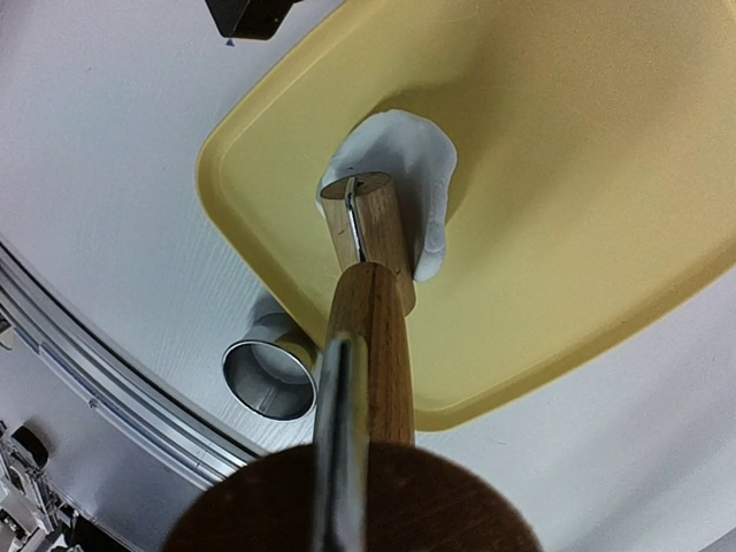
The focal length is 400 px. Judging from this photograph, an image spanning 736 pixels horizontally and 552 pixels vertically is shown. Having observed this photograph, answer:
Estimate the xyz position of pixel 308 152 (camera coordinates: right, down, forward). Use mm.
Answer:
(-26, -63, 193)

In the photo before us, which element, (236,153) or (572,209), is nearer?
(572,209)

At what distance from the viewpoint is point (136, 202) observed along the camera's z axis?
23.3 centimetres

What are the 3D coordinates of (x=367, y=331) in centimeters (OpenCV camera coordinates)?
(0.2, 1.3, 9.7)

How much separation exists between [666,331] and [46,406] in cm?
62.4

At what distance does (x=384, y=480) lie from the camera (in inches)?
2.03

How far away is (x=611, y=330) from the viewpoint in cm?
19.3

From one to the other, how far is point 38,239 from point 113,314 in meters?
0.107

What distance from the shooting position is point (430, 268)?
0.552ft

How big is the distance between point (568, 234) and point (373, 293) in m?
0.124

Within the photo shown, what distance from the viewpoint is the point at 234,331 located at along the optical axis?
25.6 centimetres

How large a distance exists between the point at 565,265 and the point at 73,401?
0.473 meters

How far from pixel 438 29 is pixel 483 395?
20.4 centimetres

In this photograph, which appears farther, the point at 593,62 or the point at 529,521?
the point at 529,521

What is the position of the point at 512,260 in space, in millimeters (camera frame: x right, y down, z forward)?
(78, -8, 192)

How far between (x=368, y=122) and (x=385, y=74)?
3.1 cm

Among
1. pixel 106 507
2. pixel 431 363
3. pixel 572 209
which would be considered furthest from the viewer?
pixel 106 507

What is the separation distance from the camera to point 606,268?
0.181 metres

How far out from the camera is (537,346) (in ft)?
0.682

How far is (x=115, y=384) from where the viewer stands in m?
0.303

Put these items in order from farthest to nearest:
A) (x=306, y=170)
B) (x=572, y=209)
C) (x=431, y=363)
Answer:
1. (x=431, y=363)
2. (x=306, y=170)
3. (x=572, y=209)

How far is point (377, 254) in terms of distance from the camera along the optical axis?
5.76 inches

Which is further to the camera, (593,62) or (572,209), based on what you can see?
(572,209)
